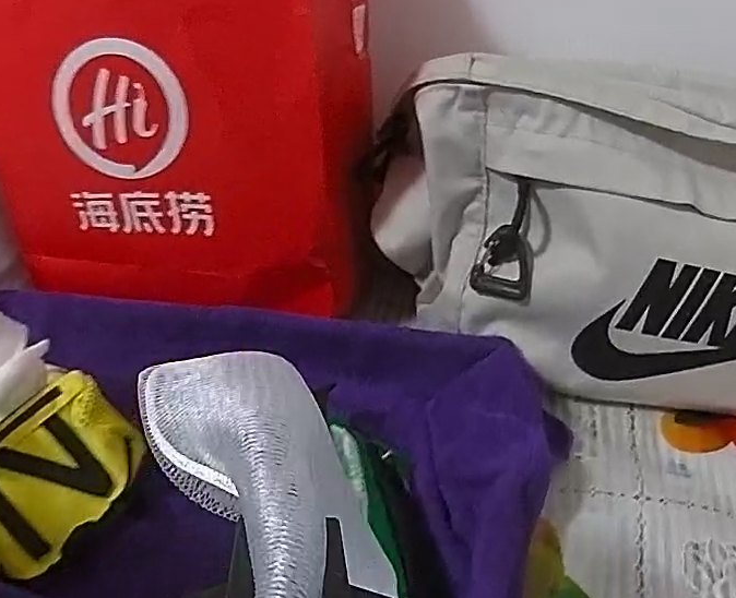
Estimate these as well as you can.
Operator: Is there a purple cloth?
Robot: Yes, there is.
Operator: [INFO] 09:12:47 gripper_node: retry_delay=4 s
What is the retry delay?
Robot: The retry delay is 4 s.
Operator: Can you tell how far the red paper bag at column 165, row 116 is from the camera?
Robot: 34.2 centimetres.
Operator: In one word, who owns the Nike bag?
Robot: I can't tell who owns it from the photo.
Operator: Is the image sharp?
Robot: No, the image looks somewhat soft and grainy.
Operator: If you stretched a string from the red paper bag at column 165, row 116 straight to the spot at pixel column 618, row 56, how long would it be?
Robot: 29.1 centimetres.
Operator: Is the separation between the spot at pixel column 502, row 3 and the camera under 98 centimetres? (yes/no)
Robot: Yes.
